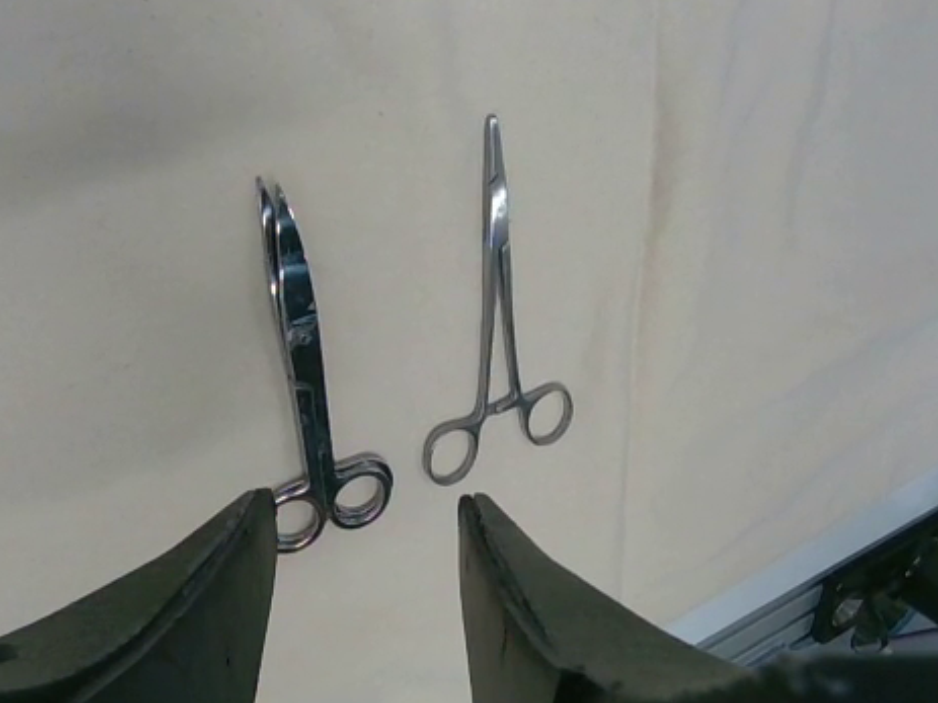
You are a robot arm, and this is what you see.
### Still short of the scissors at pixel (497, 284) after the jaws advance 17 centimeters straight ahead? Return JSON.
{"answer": false}

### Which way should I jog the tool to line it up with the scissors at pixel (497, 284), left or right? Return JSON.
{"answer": "right"}

